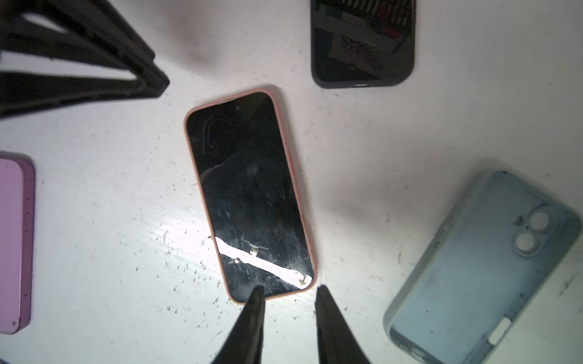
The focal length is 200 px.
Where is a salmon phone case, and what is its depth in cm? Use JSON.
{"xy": [241, 252], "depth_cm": 16.3}
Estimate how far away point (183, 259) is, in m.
0.174
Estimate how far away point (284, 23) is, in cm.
15.7
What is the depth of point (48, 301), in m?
0.183
